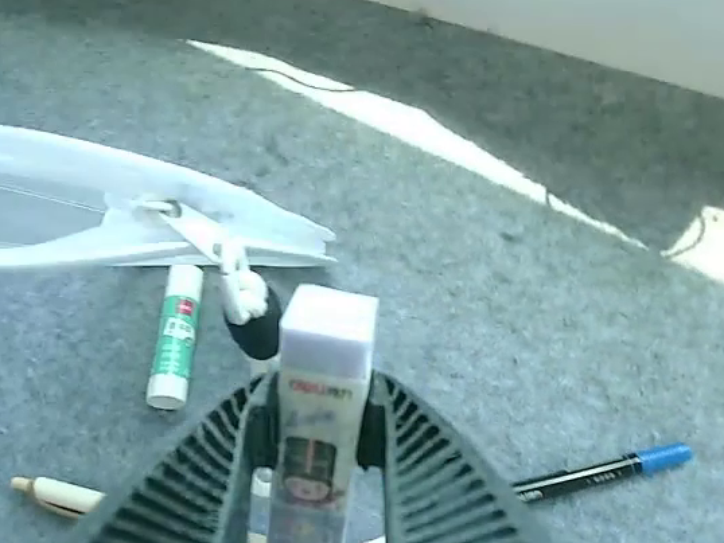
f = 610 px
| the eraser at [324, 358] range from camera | 0.114 m |
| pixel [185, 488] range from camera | 0.092 m |
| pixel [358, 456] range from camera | 0.123 m |
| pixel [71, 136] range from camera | 0.432 m |
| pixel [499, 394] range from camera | 0.314 m |
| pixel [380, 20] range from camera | 0.488 m |
